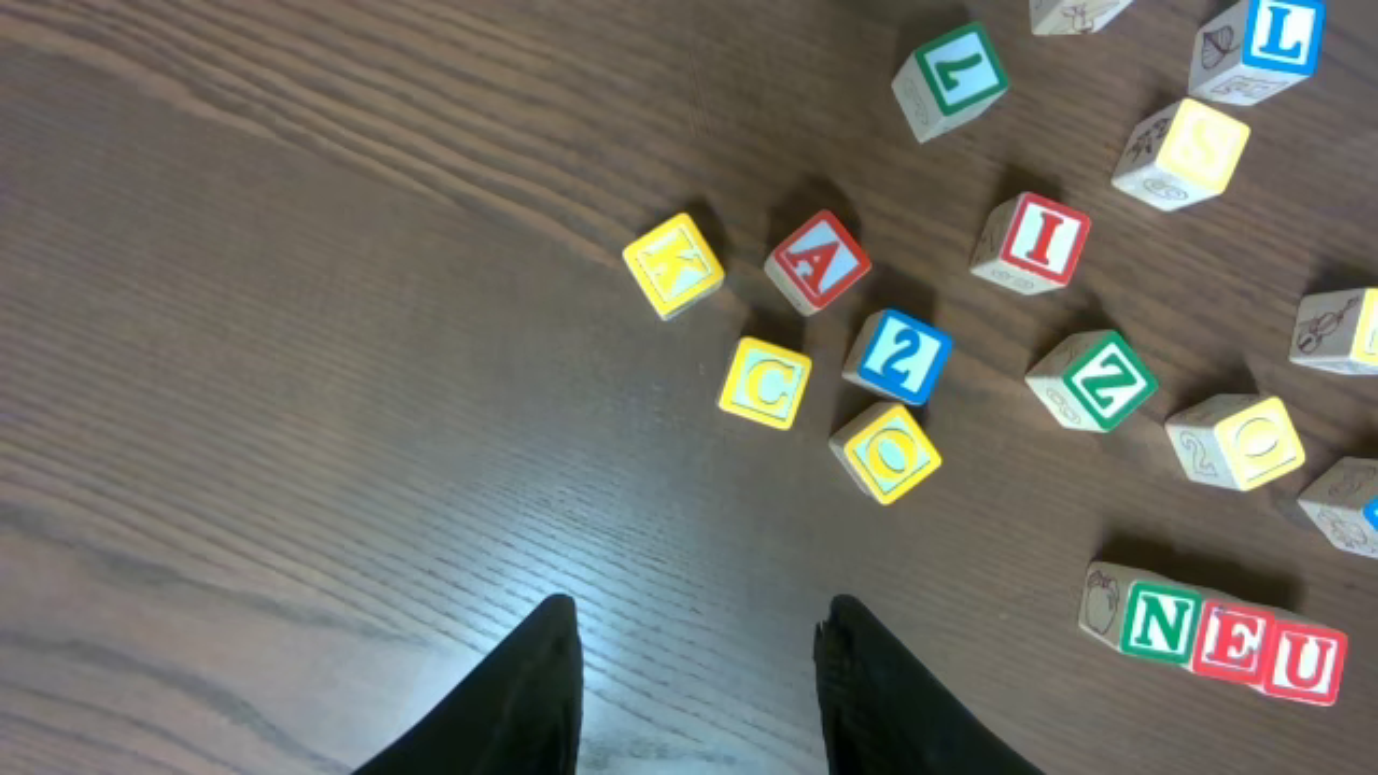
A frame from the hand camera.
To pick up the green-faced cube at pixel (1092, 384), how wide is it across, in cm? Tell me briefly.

Looks like 4.0 cm.

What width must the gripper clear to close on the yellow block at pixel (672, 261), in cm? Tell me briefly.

Around 2.9 cm, I'd say.

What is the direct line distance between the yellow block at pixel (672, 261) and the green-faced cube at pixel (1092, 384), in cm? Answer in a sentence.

It's about 17.2 cm.

